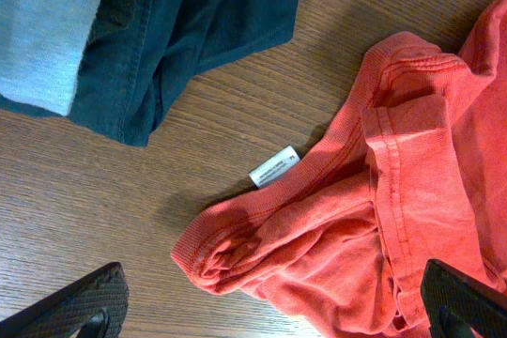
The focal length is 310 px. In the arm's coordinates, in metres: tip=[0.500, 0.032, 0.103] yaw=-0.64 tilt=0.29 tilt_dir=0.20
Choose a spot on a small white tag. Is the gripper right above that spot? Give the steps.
Small white tag: pixel (277, 165)
Spot straight below the gripper: (243, 181)
Error right in the image ~ 0.021 m
Error up in the image ~ 0.010 m
Image right, in the arm's axes = (cos(yaw), sin(yaw)) = (cos(-0.64), sin(-0.64)) = (0.802, -0.597)
Image up, in the arm's axes = (-sin(yaw), cos(yaw)) = (0.597, 0.802)
Move = error right * image right + error up * image up = 0.021 * (0.802, -0.597) + 0.010 * (0.597, 0.802) = (0.023, -0.005) m
Target = tip + move = (0.500, 0.032) + (0.023, -0.005) = (0.523, 0.027) m
Length of the move = sqrt(0.023**2 + (-0.005)**2) = 0.024 m
Lined up (within 0.02 m)? 0.024 >= 0.02, so no
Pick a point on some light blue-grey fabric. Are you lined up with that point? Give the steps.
Light blue-grey fabric: pixel (33, 32)
Spot straight below the gripper: (243, 181)
Error right in the image ~ -0.074 m
Error up in the image ~ 0.074 m
Image right, in the arm's axes = (cos(yaw), sin(yaw)) = (cos(-0.64), sin(-0.64)) = (0.802, -0.597)
Image up, in the arm's axes = (-sin(yaw), cos(yaw)) = (0.597, 0.802)
Move = error right * image right + error up * image up = -0.074 * (0.802, -0.597) + 0.074 * (0.597, 0.802) = (-0.015, 0.104) m
Target = tip + move = (0.500, 0.032) + (-0.015, 0.104) = (0.485, 0.136) m
Length of the move = sqrt((-0.015)**2 + 0.104**2) = 0.105 m
Lined up (within 0.02 m)? 0.105 >= 0.02, so no
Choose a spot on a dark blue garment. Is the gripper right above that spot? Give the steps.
Dark blue garment: pixel (160, 40)
Spot straight below the gripper: (243, 181)
Error right in the image ~ -0.041 m
Error up in the image ~ 0.078 m
Image right, in the arm's axes = (cos(yaw), sin(yaw)) = (cos(-0.64), sin(-0.64)) = (0.802, -0.597)
Image up, in the arm's axes = (-sin(yaw), cos(yaw)) = (0.597, 0.802)
Move = error right * image right + error up * image up = -0.041 * (0.802, -0.597) + 0.078 * (0.597, 0.802) = (0.014, 0.087) m
Target = tip + move = (0.500, 0.032) + (0.014, 0.087) = (0.514, 0.119) m
Length of the move = sqrt(0.014**2 + 0.087**2) = 0.088 m
Lined up (within 0.02 m)? 0.088 >= 0.02, so no
